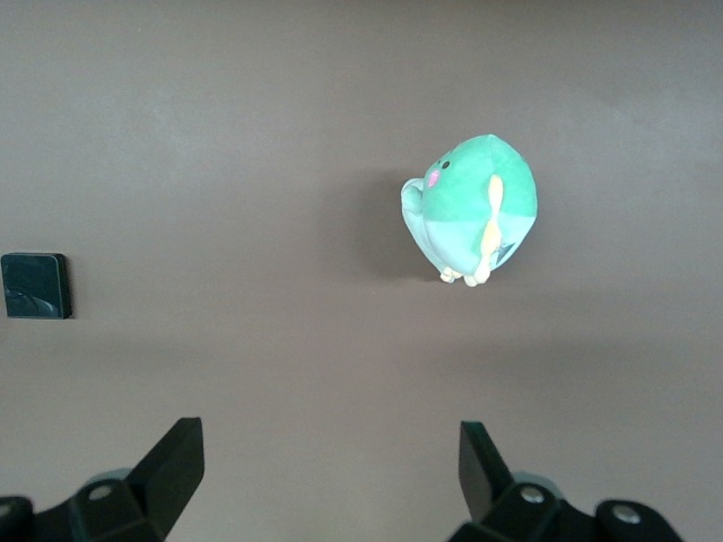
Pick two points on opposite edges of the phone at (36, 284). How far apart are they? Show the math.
True span ≈ 8.3 cm
Edge pixels: (36, 253), (36, 317)
Span in pixels = 317 - 253 = 64 px
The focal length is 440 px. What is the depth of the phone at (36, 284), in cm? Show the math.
Distance from the camera = focal length * true span / span in pixels = 440 * 8.3 / 64 = 57.1 cm
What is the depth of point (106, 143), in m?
0.534
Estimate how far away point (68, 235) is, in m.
0.553
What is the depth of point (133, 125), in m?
0.531
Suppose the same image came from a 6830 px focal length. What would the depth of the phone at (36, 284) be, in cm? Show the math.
Distance from the camera = focal length * true span / span in pixels = 6830 * 8.3 / 64 = 885.8 cm
